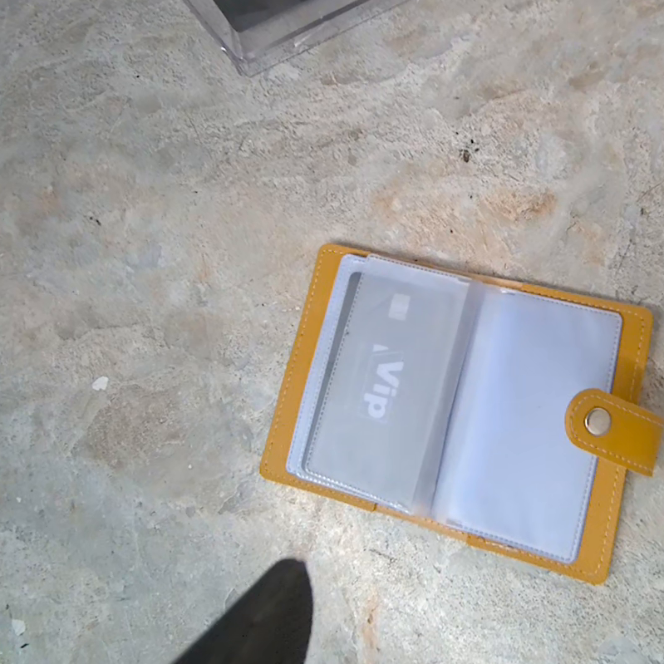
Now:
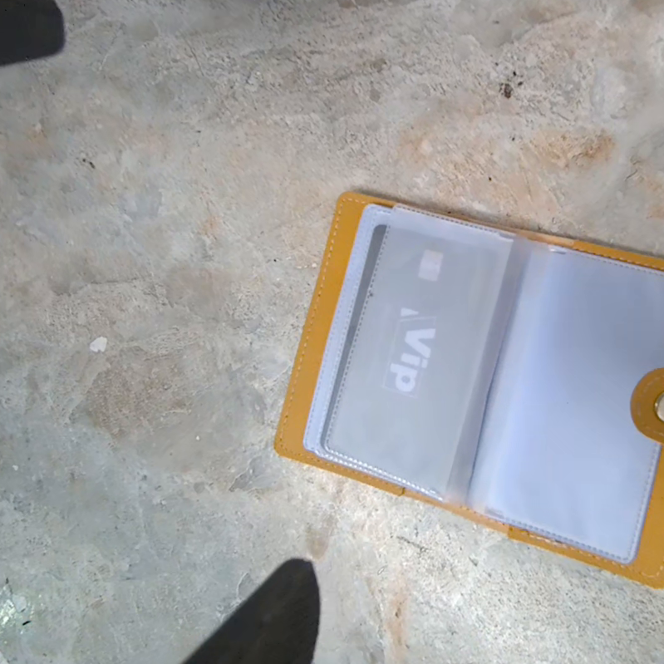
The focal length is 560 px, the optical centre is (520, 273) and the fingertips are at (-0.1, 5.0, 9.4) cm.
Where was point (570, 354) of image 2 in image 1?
[519, 380]
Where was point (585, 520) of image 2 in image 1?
[534, 527]
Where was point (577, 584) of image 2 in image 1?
[528, 585]
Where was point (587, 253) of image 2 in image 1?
[533, 294]
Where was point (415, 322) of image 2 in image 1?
[385, 356]
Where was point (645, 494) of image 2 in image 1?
[584, 502]
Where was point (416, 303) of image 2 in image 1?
[387, 340]
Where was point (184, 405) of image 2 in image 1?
[178, 437]
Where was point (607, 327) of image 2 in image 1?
[551, 357]
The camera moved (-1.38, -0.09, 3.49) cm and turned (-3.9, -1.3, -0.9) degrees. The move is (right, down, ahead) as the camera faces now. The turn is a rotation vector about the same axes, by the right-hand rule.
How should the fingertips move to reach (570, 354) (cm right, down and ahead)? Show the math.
In image 1: (519, 380)
Lens distortion: small
Corrected for the turn = (519, 380) rotated by (3.9, 1.3, 0.9) degrees = (530, 341)
Parallax in x = 530 − 570 = -40 px
Pixels from centre = 530 − 520 = 10 px
Depth = (focal length × move right − pixels from centre × move ahead) ÷ parallax = (560 × (-1.38) − 10 × 3.49) ÷ (-40) = (-772.8 − 34.9) ÷ (-40) = -807.7 ÷ (-40) = 20.2 cm
Right of the camera ≈ 1.8 cm
Down from the camera ≈ 2.7 cm
Offset = (right, down, depth) − fingertips = (1.8, 2.7, 20.2) − (-0.1, 5.0, 9.4) = (1.9, -2.3, 10.8) cm
Between the fingers? no
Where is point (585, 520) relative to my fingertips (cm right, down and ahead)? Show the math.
In image 1: (534, 527)
Lens distortion: small
Corrected for the turn = (534, 527) rotated by (3.9, 1.3, 0.9) degrees = (543, 483)
Parallax in x = 543 − 585 = -42 px
Pixels from centre = 543 − 520 = 23 px
Depth = (focal length × move right − pixels from centre × move ahead) ÷ parallax = (560 × (-1.38) − 23 × 3.49) ÷ (-42) = (-772.8 − 80.27) ÷ (-42) = -853.07 ÷ (-42) = 20.3 cm
Right of the camera ≈ 2.4 cm
Down from the camera ≈ 8.3 cm
Offset = (right, down, depth) − fingertips = (2.4, 8.3, 20.3) − (-0.1, 5.0, 9.4) = (2.5, 3.3, 10.9) cm
Between the fingers? no
